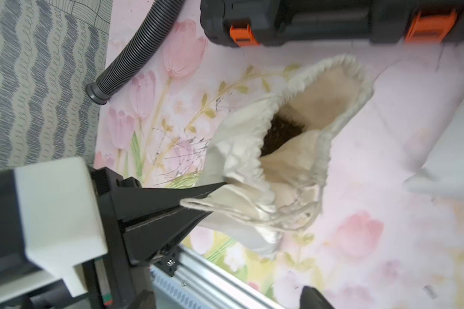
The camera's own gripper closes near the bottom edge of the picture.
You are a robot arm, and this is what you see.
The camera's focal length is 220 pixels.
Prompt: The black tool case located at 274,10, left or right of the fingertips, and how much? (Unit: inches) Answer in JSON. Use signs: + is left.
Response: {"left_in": -2.4}

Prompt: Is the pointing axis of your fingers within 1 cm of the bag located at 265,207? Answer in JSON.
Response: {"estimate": false}

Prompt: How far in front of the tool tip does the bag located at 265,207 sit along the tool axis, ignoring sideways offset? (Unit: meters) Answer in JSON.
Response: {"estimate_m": 0.048}

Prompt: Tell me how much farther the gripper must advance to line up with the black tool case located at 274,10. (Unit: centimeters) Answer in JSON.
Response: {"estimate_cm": 29.4}

